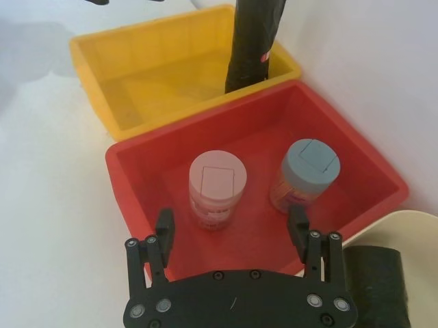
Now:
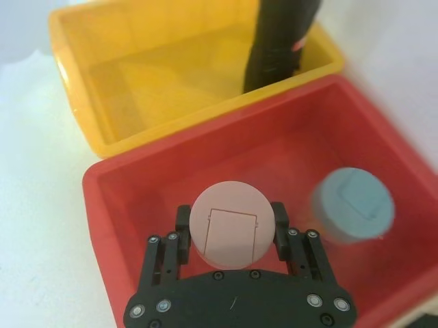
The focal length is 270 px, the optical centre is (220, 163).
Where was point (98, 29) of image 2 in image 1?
[106, 52]
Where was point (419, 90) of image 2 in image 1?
[353, 85]
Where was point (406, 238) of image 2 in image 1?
[359, 200]
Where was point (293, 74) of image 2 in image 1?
[262, 80]
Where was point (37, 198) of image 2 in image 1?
[56, 186]
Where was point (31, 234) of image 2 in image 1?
[53, 215]
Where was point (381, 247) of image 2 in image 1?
[341, 209]
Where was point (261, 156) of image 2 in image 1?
[242, 147]
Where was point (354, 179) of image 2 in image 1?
[311, 145]
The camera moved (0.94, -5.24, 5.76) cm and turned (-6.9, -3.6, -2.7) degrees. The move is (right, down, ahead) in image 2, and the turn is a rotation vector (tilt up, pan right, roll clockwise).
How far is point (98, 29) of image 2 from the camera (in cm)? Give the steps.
In image 1: (106, 52)
Lens distortion: small
Corrected for the turn = (106, 52) rotated by (6.9, 3.6, 2.7) degrees = (126, 10)
Shift in x = 126 − 98 = 28 px
Pixels from centre = 126 − 220 = -94 px
Depth = (focal length × move right − pixels from centre × move ahead) ÷ shift = (270 × 0.94 − (-94) × 5.76) ÷ 28 = (253.8 − (-541.44)) ÷ 28 = 795.24 ÷ 28 = 28.4 cm
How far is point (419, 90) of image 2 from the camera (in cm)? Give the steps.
In image 1: (353, 85)
Lens distortion: small
Corrected for the turn = (353, 85) rotated by (6.9, 3.6, 2.7) degrees = (386, 52)
Shift in y = 52 − 90 = -38 px
Pixels from centre = 52 − 163 = -111 px
Depth = (focal length × move down − pixels from centre × move ahead) ÷ shift = (270 × (-5.24) − (-111) × 5.76) ÷ (-38) = (-1414.8 − (-639.36)) ÷ (-38) = -775.44 ÷ (-38) = 20.4 cm
